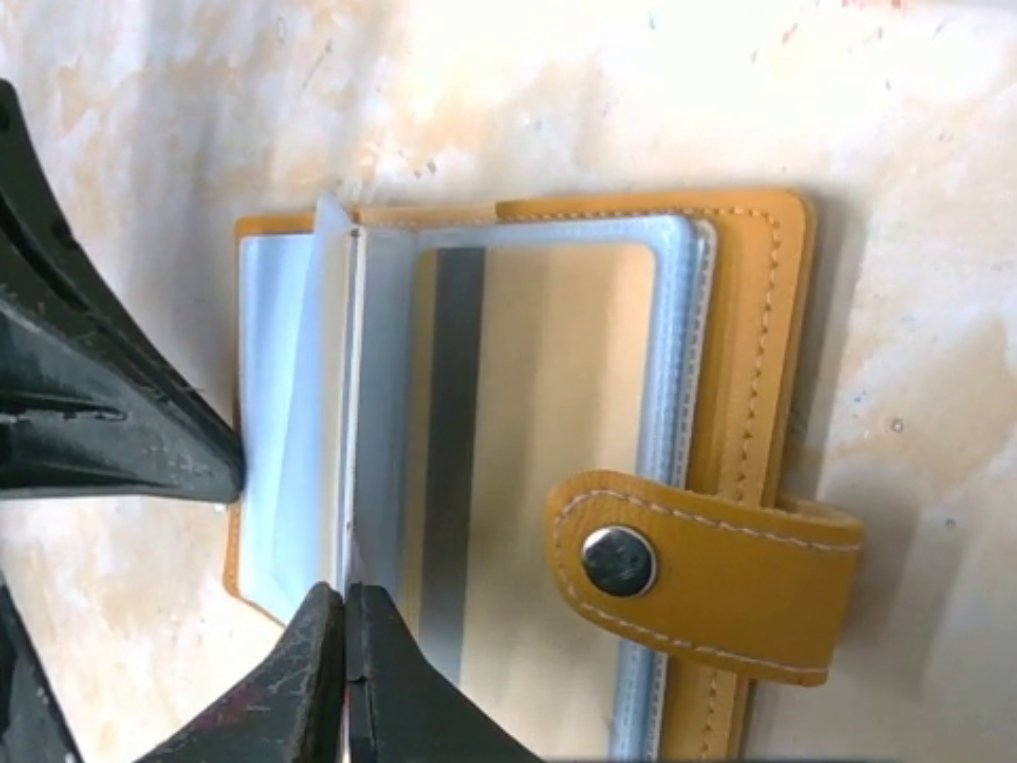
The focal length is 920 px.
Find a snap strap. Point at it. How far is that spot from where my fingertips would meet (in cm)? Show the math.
Where the fingertips would meet: at (352, 603), depth ≈ 14.9 cm
Snap strap: at (694, 569), depth ≈ 12.0 cm
Ahead = object depth − fingertip depth = 12.0 − 14.9 = -2.9 cm
Right of the fingertips ≈ 4.6 cm
Down from the fingertips ≈ -0.8 cm
Total distance = √(ahead² + right² + down²) = √((-2.9)² + 4.6² + (-0.8)²) = 5.5 cm
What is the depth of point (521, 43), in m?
0.167
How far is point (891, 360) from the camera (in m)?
0.117
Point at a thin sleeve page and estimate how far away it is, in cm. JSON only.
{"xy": [337, 387], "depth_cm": 18.2}
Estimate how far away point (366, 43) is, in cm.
20.6
